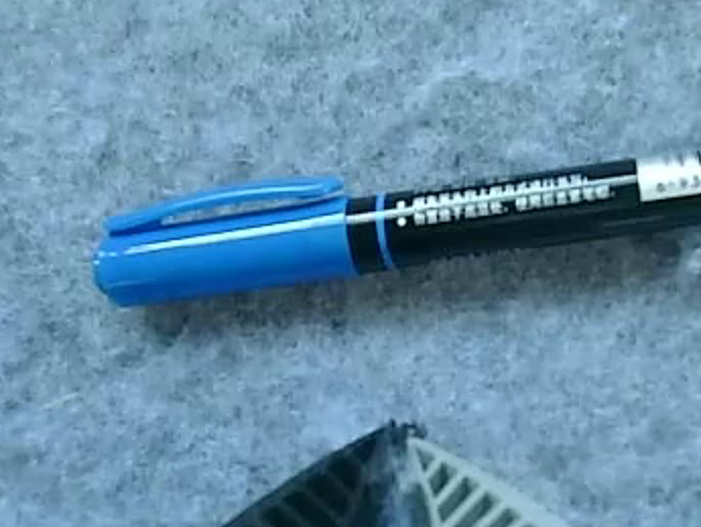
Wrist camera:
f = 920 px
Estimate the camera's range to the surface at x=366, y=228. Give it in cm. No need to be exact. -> Its depth is about 13 centimetres.
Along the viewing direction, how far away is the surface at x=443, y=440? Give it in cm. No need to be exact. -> Estimated at 13 centimetres.
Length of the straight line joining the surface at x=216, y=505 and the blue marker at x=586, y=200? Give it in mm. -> Best guess: 71 millimetres.
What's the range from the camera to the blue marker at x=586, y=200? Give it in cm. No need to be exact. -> I'd say 12 centimetres.
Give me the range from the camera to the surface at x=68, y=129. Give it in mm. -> It's roughly 154 millimetres from the lens.
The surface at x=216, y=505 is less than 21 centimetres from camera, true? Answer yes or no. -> yes
